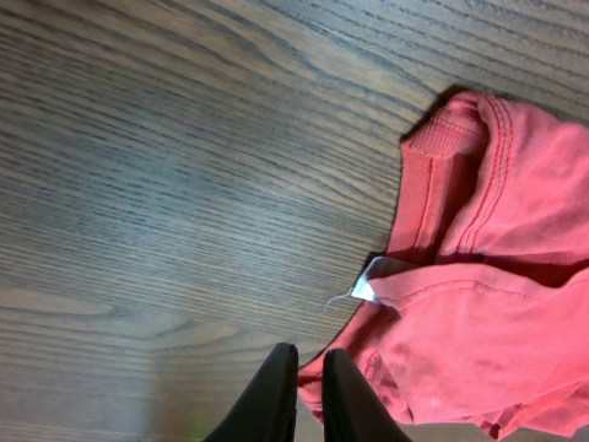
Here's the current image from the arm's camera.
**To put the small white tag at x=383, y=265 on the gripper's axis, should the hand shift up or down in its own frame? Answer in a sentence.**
For pointing at the small white tag at x=383, y=265, the required vertical shift in the gripper's frame is down.

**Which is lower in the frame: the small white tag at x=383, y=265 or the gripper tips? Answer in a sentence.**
The gripper tips are lower in the frame.

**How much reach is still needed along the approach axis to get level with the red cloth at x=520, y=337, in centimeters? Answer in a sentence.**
The fingertips would come level with the red cloth at x=520, y=337 after a forward move of 12.0 cm.

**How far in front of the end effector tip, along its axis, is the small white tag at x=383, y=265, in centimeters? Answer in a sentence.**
Moving straight along its axis, the tool tip reaches the level of the small white tag at x=383, y=265 after 10.9 cm.

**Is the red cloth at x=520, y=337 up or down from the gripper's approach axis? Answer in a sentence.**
For pointing at the red cloth at x=520, y=337, the required vertical shift in the tool frame is down.

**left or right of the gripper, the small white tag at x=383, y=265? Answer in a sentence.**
The small white tag at x=383, y=265 lies to the gripper's right.

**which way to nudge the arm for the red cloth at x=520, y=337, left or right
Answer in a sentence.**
With respect to the fingers, the red cloth at x=520, y=337 is located on the right.

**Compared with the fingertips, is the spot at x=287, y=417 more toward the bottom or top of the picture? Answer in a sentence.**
The spot at x=287, y=417 is closer to the bottom edge than the fingertips.

